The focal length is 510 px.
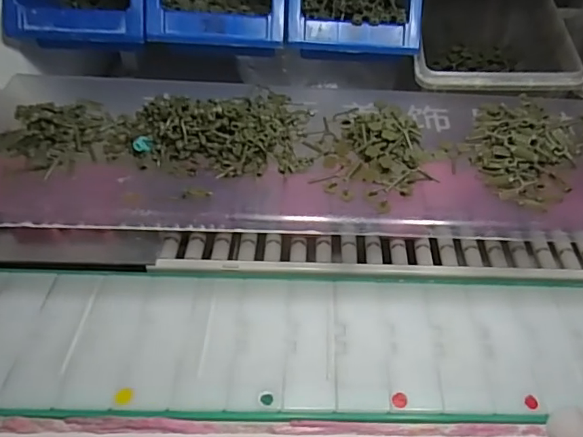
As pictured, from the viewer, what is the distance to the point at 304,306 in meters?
0.421

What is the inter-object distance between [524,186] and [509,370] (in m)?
0.141

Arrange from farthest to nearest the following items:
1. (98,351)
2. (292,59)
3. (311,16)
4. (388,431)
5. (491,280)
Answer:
(292,59)
(311,16)
(491,280)
(98,351)
(388,431)

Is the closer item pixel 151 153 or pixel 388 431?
pixel 388 431

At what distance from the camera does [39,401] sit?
0.373 meters

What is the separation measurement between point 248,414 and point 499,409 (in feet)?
0.587

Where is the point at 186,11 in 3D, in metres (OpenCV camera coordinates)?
(-0.093, -0.188, 0.470)

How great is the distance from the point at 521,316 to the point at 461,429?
115 mm

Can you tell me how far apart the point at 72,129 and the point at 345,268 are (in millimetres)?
248

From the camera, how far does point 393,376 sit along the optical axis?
375mm

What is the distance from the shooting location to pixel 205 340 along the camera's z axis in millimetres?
401

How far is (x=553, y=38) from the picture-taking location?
0.505m

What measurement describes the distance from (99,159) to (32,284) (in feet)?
0.397

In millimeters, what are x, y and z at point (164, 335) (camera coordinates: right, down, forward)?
(-94, 88, 402)

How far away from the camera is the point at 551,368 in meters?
0.378

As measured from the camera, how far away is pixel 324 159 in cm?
39.7

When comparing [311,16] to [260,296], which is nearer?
[260,296]

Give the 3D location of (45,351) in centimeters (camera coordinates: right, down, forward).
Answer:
(-17.5, 9.6, 39.5)

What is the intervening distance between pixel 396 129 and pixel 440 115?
0.070m

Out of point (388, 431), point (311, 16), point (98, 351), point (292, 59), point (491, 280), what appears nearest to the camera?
point (388, 431)

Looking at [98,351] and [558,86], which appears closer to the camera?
[98,351]

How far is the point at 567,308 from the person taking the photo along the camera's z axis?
0.415m

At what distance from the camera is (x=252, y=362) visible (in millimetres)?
389
